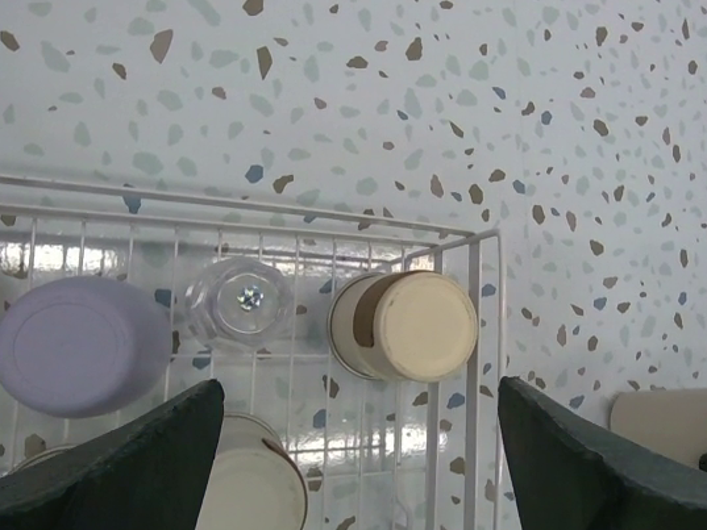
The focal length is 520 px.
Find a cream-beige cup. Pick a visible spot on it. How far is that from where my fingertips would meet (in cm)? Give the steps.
Where the fingertips would meet: pixel (361, 386), depth: about 14.8 cm
Cream-beige cup: pixel (681, 425), depth: about 42.6 cm
Forward = object depth - fingertip depth = 42.6 - 14.8 = 27.8 cm
Right of the fingertips: about 25.2 cm
Down from the fingertips: about 7.9 cm
Distance = sqrt(forward^2 + right^2 + down^2) = sqrt(27.8^2 + 25.2^2 + 7.9^2) = 38.3 cm
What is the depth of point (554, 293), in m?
0.49
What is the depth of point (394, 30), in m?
0.45
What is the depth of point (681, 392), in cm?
45.3
